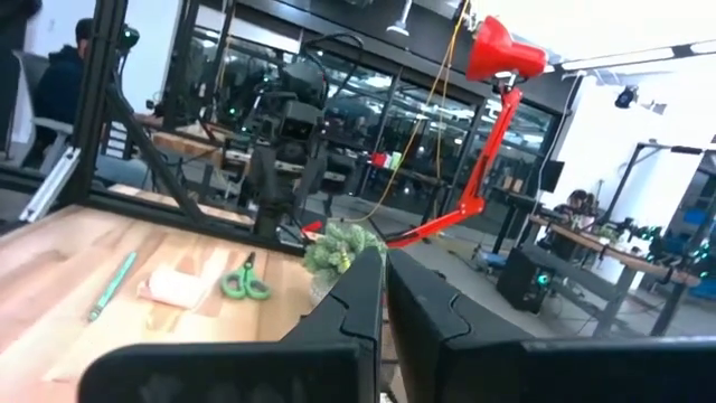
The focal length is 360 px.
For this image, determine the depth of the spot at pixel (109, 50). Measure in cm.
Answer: 63.3 centimetres.
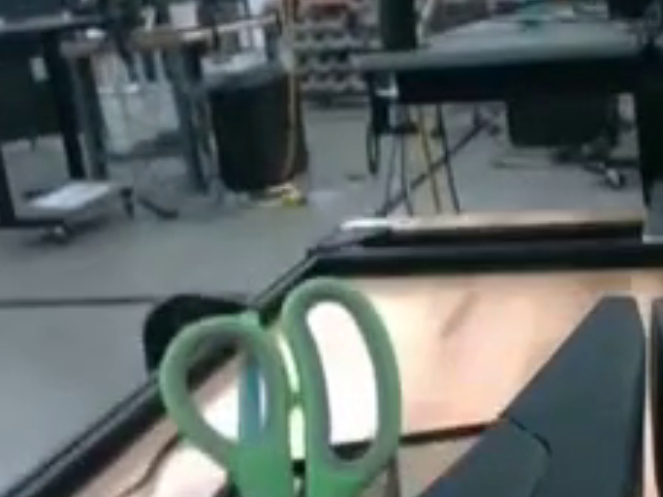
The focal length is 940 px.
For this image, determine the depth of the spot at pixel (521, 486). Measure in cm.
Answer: 6.4 centimetres.
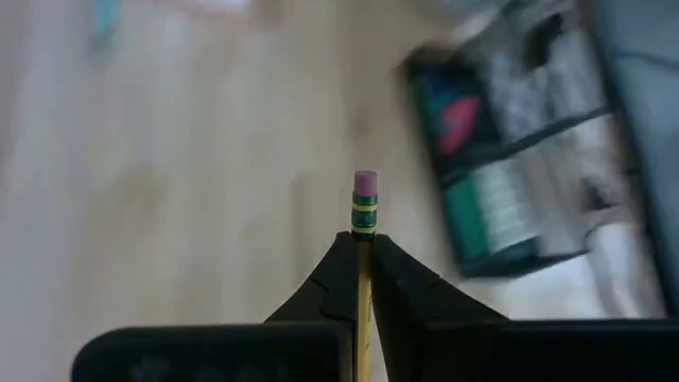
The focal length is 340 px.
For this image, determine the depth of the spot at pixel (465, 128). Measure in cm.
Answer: 32.5 centimetres.
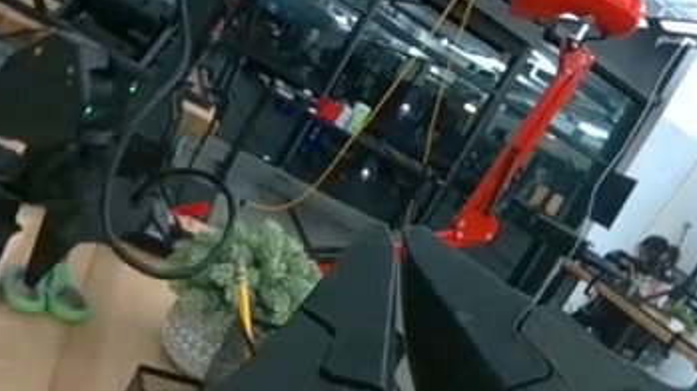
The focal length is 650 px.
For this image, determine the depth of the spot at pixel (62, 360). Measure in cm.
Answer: 50.6 centimetres.
